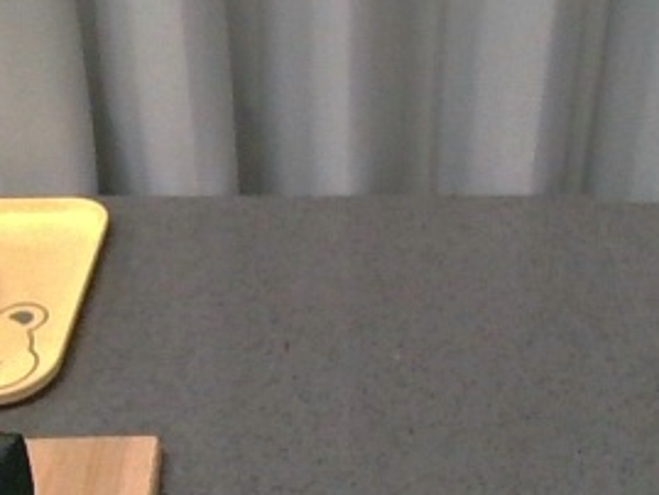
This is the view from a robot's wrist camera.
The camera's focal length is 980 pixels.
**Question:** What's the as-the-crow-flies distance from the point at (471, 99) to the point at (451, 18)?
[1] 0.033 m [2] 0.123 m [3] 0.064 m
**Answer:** [3]

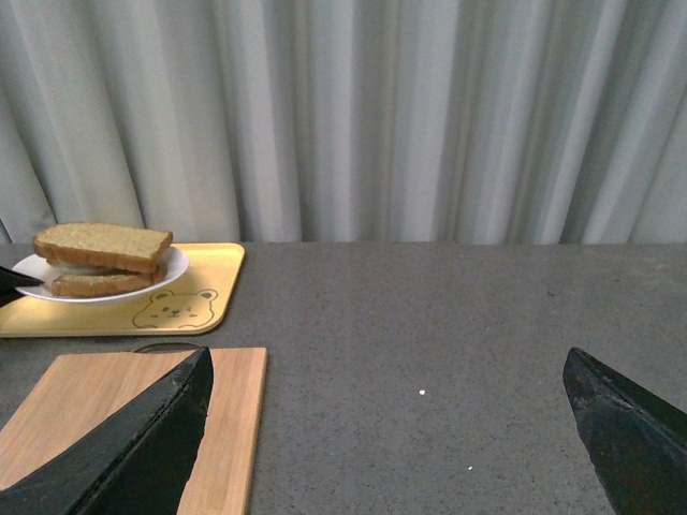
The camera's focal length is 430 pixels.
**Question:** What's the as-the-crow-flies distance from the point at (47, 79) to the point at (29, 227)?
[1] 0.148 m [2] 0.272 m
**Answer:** [2]

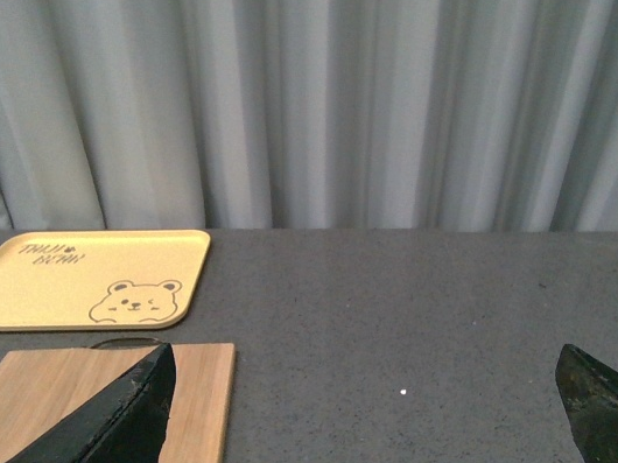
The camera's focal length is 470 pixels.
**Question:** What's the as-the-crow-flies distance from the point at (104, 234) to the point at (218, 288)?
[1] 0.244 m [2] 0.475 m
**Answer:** [1]

